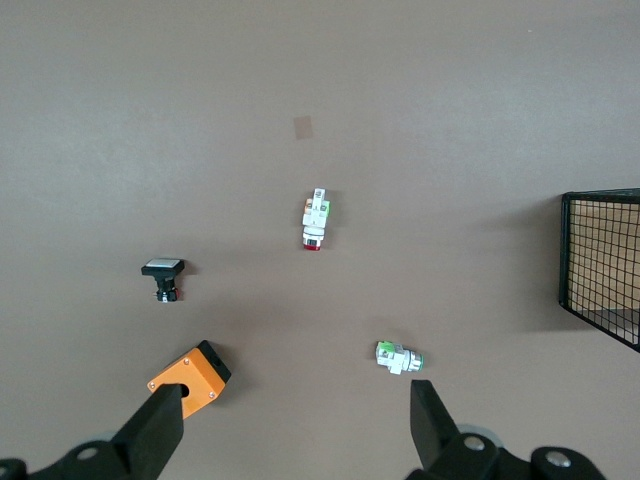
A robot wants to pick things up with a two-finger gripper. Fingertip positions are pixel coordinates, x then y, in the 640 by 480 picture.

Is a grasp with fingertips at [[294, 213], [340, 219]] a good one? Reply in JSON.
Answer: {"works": true}

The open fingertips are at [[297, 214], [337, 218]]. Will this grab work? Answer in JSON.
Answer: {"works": true}

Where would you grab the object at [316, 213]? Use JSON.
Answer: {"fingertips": [[298, 216], [334, 222]]}

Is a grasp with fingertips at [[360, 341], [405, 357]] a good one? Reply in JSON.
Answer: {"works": false, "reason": "finger_hits_object"}

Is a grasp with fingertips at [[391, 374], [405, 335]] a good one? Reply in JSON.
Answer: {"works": true}

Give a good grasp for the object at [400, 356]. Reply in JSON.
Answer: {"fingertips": [[391, 377], [401, 331]]}

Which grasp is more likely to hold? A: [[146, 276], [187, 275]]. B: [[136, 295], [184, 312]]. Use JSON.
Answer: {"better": "A", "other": "misses"}

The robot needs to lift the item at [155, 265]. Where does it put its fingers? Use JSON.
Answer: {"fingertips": [[151, 284], [191, 270]]}

